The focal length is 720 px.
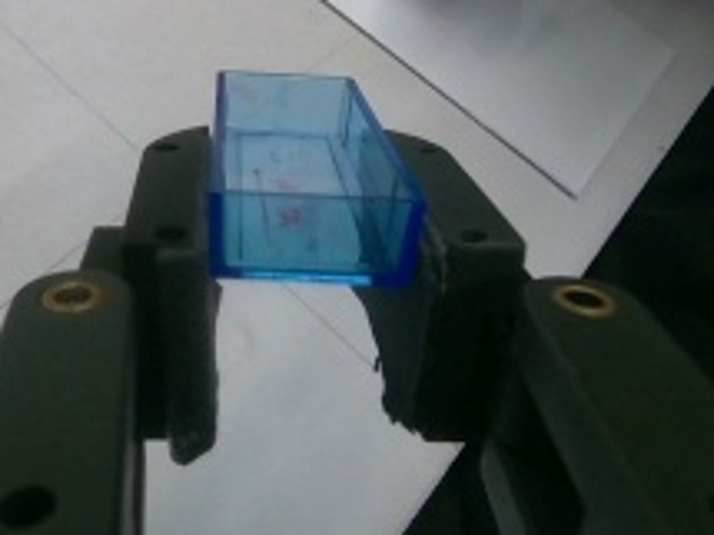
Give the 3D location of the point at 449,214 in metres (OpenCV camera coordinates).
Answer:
(0.012, -0.007, 0.098)

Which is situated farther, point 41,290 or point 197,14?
point 197,14

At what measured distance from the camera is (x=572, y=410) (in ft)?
0.233

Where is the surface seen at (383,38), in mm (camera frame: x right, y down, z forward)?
(8, -81, 257)

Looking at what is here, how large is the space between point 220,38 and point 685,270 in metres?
0.178

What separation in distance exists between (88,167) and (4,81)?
0.037 meters

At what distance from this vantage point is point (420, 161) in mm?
114

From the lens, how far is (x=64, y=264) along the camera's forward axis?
17.6 centimetres

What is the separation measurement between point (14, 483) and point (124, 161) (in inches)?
6.17

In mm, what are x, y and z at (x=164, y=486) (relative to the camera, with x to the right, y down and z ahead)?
(-44, 50, 161)

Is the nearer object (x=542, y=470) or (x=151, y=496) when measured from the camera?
(x=542, y=470)

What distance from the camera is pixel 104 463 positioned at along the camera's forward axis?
0.180 feet

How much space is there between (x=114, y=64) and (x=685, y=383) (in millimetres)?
187

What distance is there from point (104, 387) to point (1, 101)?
16.0 cm

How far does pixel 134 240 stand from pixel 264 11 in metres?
0.181

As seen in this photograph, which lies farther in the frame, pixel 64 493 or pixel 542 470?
pixel 542 470

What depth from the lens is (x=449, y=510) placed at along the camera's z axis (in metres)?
0.187

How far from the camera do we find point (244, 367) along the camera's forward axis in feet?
0.598

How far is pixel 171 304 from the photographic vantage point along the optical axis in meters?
0.083

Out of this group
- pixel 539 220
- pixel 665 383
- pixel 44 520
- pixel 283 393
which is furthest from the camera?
pixel 539 220

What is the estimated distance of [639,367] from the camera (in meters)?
0.074

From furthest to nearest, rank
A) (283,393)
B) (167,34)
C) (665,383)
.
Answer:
(167,34)
(283,393)
(665,383)

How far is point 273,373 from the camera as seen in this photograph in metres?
0.184
